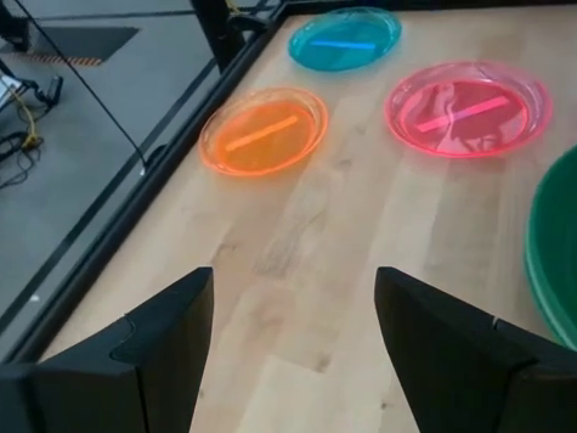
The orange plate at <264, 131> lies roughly 401 mm from the fingertips.
